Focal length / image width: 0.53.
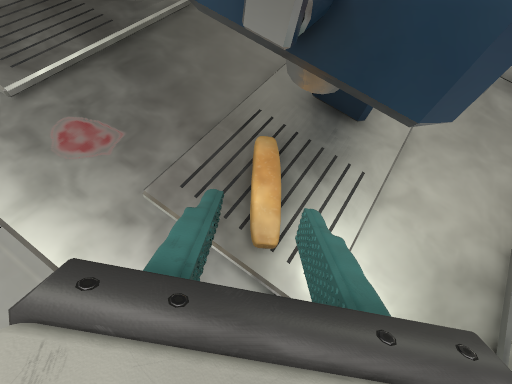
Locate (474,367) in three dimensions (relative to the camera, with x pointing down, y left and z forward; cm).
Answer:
(4.0, -5.0, 6.4)

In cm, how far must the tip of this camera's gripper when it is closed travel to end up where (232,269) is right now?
12.2

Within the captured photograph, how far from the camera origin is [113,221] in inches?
11.48

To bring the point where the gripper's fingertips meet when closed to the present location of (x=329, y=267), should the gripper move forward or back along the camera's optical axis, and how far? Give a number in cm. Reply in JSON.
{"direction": "back", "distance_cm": 6.8}

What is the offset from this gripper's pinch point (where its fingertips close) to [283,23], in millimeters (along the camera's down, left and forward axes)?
(-69, -6, -97)

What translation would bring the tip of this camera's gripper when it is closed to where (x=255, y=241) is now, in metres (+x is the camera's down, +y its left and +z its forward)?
(0.033, 0.003, 0.091)

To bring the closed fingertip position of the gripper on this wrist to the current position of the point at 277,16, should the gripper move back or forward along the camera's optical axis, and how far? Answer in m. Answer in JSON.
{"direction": "back", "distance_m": 0.097}

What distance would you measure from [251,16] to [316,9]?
2.1 centimetres

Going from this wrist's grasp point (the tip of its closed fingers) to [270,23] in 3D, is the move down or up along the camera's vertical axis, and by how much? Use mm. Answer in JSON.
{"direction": "up", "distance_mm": 70}

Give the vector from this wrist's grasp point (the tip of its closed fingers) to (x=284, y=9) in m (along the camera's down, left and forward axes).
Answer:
(-0.071, -0.006, -0.100)

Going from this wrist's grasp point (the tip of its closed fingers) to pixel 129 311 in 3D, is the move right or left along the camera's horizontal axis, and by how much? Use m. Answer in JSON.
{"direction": "left", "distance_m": 0.029}

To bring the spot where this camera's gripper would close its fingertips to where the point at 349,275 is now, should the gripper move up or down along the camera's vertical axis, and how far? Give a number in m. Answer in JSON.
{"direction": "down", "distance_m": 0.018}

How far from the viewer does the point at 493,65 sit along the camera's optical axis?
9.4 centimetres

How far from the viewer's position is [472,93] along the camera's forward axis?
0.105 metres

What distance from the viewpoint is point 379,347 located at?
0.064m

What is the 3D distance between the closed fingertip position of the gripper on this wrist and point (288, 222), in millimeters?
126

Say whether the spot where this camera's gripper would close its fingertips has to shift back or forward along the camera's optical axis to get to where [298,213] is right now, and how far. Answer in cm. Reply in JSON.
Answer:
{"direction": "forward", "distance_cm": 12.8}

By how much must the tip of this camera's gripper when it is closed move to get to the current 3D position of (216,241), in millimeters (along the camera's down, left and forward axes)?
(34, 43, 98)
